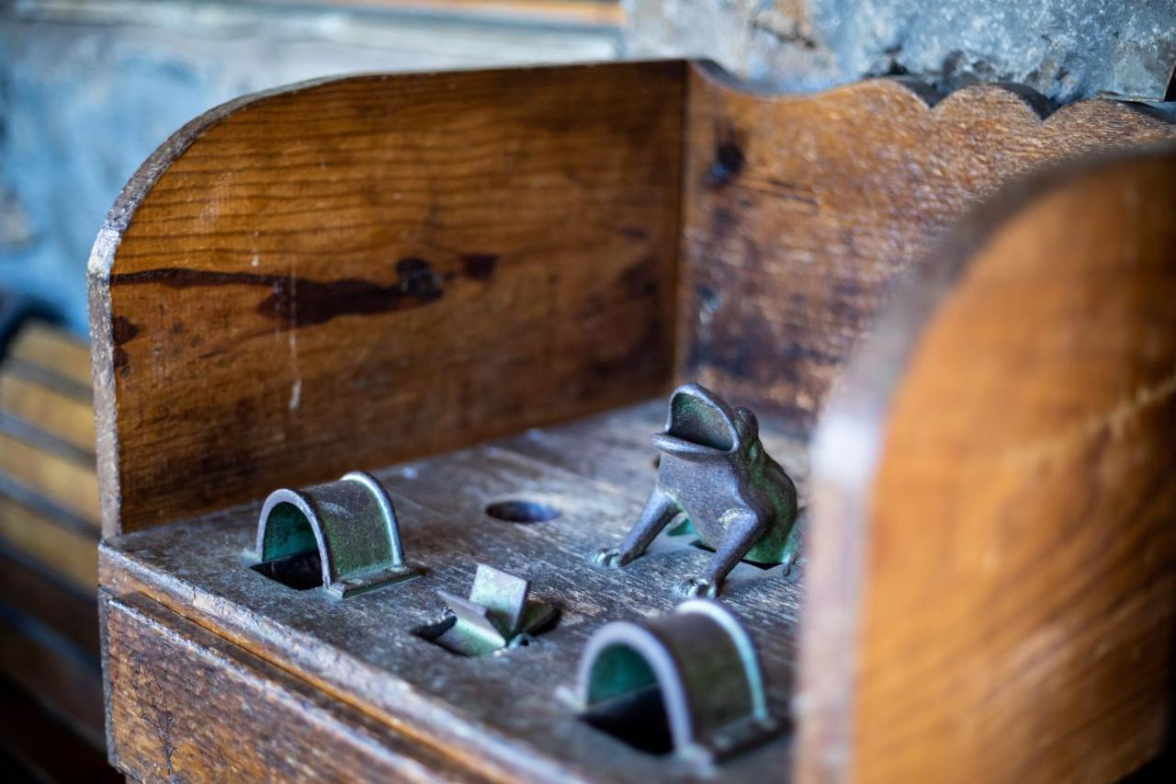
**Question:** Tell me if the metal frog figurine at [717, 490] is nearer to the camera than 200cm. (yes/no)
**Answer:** Yes.

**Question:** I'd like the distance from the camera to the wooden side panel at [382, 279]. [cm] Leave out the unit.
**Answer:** 125.7

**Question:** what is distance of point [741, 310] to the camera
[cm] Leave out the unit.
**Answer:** 139.1

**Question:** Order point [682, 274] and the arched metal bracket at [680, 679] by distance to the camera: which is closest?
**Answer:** arched metal bracket at [680, 679]

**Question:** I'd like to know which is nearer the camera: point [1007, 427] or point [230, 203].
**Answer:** point [1007, 427]

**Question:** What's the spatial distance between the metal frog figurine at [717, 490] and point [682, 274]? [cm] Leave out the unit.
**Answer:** 39.1

